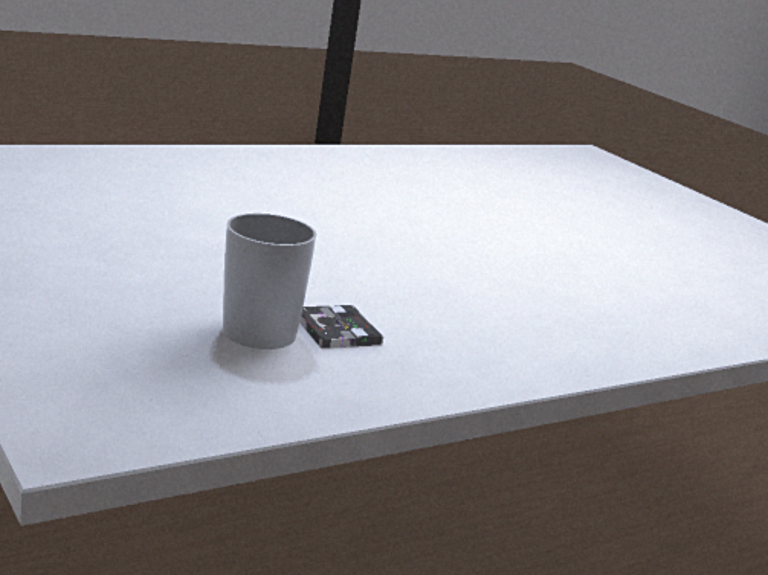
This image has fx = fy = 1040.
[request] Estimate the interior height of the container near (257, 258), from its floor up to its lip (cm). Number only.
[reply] 10.0
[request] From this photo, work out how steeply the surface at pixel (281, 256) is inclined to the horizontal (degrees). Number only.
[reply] 88
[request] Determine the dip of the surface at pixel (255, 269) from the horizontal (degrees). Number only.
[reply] 88
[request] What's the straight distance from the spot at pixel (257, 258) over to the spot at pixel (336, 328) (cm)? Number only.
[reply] 12.3
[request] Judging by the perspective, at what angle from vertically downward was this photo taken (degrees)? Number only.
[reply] 68
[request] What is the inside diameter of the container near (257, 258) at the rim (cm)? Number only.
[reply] 7.5
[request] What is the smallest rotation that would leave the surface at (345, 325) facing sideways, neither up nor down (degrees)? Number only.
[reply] 89
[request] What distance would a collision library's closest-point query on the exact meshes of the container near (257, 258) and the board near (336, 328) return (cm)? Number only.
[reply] 1.1
